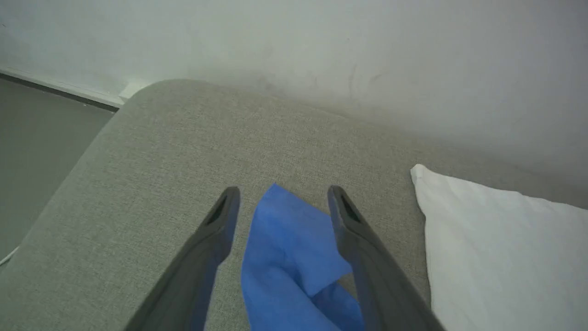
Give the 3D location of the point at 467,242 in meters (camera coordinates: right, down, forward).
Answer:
(0.189, 0.086, 0.239)

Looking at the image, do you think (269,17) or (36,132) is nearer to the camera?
(269,17)

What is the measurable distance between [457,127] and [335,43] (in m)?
0.244

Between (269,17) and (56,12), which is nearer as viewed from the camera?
(269,17)

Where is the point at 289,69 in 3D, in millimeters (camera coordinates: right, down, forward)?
(-4, -164, 406)

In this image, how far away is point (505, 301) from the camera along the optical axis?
0.210 meters

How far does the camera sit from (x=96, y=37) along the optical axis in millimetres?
527

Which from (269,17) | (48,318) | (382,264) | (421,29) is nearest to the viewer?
(382,264)

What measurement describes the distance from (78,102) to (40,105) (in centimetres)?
14.4

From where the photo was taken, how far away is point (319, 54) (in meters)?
0.356

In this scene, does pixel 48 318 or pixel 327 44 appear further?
pixel 327 44

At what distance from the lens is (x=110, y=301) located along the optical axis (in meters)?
0.192

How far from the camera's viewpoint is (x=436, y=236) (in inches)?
9.40

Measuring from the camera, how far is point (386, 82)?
354 mm

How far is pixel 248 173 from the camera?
261mm

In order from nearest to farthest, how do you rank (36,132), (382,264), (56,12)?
(382,264), (56,12), (36,132)

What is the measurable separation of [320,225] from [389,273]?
0.490 ft

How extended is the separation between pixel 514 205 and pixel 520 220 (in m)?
0.020

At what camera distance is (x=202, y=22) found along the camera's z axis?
0.387 m

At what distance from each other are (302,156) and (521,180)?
305 millimetres

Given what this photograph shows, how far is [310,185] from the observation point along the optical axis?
0.847 ft

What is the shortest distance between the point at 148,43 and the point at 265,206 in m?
0.491

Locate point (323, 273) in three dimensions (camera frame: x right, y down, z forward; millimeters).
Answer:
(25, 90, 184)
